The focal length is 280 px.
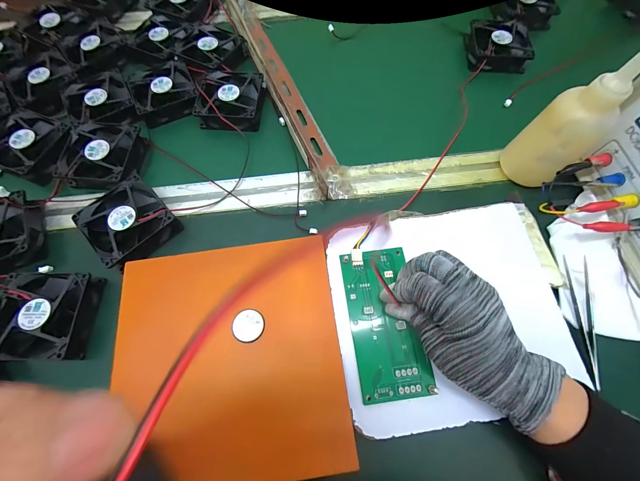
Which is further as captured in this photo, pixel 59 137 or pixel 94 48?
pixel 94 48

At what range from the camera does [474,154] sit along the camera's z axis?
351 millimetres

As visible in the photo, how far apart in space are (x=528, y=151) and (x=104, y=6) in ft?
2.08

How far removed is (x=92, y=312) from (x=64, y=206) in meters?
0.15

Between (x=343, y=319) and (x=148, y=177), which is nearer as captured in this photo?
(x=343, y=319)

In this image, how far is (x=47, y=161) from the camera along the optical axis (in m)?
0.33

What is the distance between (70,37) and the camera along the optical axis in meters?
0.41

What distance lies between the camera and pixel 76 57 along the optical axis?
0.40 meters

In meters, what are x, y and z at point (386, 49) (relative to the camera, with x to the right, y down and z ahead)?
(0.124, -0.354, 0.519)

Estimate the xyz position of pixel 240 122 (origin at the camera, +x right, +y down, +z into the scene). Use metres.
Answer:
(-0.103, -0.154, 0.366)

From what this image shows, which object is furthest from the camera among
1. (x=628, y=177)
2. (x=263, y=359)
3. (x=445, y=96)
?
(x=445, y=96)

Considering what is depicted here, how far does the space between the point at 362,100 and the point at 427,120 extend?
137 mm

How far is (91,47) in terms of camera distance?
1.306 feet

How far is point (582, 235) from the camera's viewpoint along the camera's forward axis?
290 mm

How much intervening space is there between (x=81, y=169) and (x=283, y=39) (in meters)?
0.37

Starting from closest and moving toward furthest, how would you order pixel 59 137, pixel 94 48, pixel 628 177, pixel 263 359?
pixel 263 359
pixel 628 177
pixel 59 137
pixel 94 48

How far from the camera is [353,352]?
255 millimetres

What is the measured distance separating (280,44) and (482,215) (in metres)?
0.43

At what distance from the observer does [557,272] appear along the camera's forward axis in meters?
0.29

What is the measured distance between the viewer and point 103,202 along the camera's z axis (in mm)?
308

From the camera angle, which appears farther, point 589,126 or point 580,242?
point 580,242

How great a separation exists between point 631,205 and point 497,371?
0.23m

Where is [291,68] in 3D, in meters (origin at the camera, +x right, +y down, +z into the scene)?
(-0.051, -0.311, 0.506)
